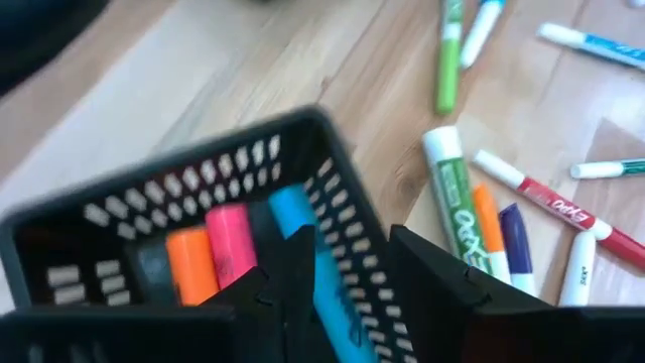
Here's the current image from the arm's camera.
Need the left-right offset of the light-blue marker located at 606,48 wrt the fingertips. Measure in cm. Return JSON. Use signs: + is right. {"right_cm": 18}
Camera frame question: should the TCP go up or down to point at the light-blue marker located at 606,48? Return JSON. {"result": "up"}
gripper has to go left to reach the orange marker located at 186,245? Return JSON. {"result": true}
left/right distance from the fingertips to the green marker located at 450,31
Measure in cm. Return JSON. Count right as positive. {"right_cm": 7}
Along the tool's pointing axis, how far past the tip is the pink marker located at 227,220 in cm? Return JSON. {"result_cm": 3}
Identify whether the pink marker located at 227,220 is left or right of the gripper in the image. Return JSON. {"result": "left"}
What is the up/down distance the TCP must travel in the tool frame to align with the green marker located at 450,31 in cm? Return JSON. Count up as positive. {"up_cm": 8}
